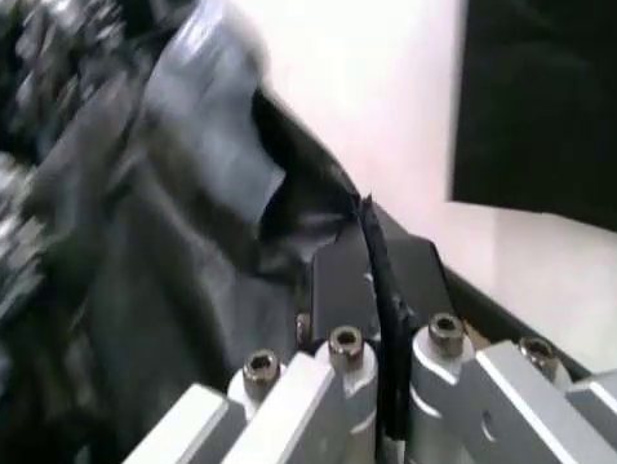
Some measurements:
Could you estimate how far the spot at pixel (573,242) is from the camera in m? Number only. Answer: 0.420
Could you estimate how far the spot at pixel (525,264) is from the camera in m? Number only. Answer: 0.479
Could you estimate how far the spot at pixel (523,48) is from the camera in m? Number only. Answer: 0.315
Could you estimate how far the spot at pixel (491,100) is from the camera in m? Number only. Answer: 0.348
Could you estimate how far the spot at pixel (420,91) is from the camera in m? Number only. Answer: 0.499
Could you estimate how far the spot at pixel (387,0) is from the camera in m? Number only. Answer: 0.481
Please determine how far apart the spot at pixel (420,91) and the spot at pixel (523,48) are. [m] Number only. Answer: 0.188
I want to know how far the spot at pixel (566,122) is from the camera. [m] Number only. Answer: 0.328
